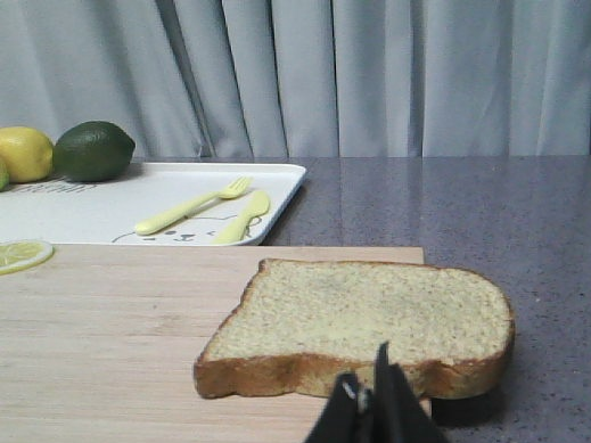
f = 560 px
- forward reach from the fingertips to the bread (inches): 5.7
